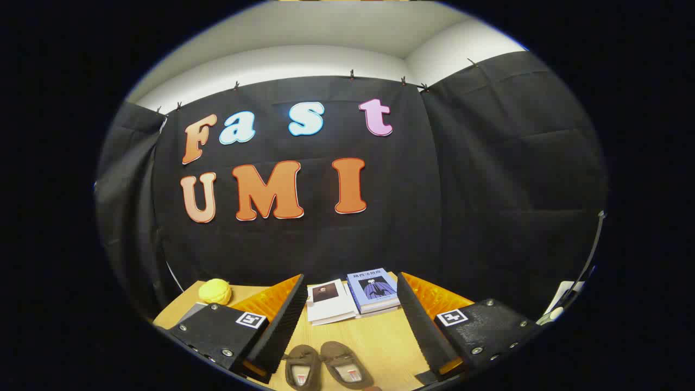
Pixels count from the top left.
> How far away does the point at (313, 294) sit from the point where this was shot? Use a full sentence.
The scene depth at the point at (313, 294) is 0.620 m.
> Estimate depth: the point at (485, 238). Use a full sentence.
From where the picture was taken, the point at (485, 238) is about 0.693 m away.
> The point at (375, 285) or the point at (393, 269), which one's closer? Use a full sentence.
Comparing the point at (393, 269) and the point at (375, 285), the smaller distance from the camera belongs to the point at (375, 285).
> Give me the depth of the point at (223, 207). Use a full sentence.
The depth of the point at (223, 207) is 0.766 m.
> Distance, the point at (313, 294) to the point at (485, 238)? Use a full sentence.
Measured in 3D, the distance from the point at (313, 294) to the point at (485, 238) is 0.859 m.
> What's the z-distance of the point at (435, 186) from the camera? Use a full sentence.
From the viewpoint of this photo, the point at (435, 186) is 0.979 m away.
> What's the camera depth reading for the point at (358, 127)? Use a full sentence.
The point at (358, 127) lies at roughly 0.899 m from the camera.
